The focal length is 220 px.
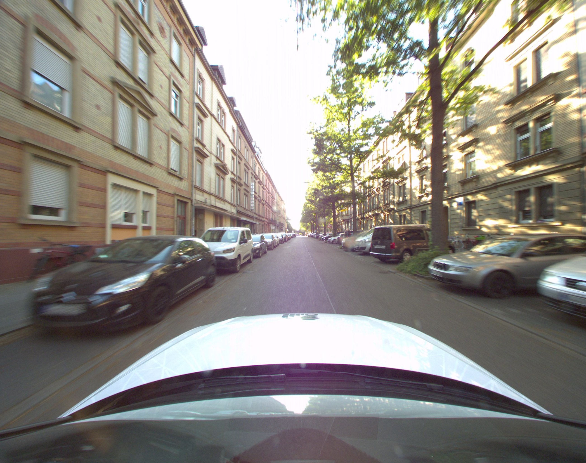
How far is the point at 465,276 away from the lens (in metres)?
5.19

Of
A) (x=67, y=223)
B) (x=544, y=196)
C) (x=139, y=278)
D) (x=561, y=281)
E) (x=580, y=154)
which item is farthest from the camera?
(x=544, y=196)

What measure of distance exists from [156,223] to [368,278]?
11273mm

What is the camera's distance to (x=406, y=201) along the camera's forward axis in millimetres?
24512

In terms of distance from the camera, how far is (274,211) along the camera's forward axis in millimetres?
66018

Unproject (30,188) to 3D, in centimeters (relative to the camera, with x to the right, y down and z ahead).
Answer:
(-766, -118, 630)

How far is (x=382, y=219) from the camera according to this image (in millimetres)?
31977

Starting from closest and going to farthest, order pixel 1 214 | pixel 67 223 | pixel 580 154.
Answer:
pixel 1 214, pixel 67 223, pixel 580 154

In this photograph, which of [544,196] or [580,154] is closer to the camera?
[580,154]

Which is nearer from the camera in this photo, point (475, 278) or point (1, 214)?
point (475, 278)

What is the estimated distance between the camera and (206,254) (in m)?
5.93

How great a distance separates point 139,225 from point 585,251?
14579mm

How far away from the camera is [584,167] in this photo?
925 cm

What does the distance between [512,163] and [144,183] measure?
19.5 meters

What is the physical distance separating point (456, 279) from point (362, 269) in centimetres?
399

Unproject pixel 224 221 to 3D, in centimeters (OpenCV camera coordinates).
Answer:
(-763, -94, 2313)

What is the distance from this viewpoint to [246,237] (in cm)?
1023

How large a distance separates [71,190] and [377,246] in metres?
12.5

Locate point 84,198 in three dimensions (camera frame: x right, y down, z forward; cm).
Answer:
(-775, -115, 799)

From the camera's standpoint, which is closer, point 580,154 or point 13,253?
point 13,253

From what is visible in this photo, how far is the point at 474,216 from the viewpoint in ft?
50.6

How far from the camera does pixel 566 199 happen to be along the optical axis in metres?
9.82

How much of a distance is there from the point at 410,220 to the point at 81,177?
83.8 ft
